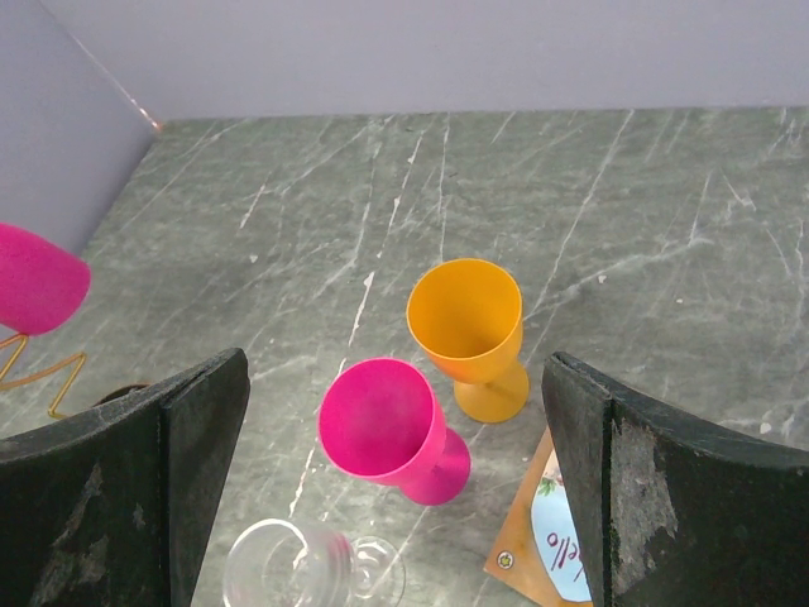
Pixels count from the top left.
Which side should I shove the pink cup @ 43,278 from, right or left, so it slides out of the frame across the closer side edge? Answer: right
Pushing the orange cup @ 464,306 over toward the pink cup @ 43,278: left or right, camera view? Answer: left
